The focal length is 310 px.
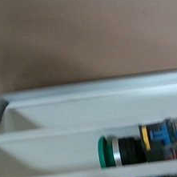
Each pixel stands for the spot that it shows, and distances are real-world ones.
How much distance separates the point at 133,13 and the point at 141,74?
0.223 feet

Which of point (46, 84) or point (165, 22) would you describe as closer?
point (165, 22)

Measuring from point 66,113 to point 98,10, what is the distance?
113 millimetres

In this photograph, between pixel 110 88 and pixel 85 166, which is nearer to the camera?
pixel 85 166

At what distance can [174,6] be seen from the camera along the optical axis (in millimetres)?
306

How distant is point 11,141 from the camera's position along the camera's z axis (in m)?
0.281

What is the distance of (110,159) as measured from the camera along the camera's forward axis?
253 millimetres

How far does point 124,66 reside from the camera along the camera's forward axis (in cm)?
34.0

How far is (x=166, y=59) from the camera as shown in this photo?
1.089 ft

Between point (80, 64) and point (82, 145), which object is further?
point (80, 64)

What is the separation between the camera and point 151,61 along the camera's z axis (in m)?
0.335

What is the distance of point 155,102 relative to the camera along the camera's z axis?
0.326m

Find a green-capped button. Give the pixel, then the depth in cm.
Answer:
(142, 146), 24.6 cm

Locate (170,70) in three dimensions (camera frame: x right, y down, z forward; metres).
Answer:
(0.091, -0.020, 0.336)

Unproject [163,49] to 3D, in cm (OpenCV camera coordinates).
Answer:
(8.0, -4.2, 32.7)

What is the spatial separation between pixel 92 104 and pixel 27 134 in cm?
8.3

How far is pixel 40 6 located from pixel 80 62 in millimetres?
72

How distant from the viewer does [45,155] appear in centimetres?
28.0
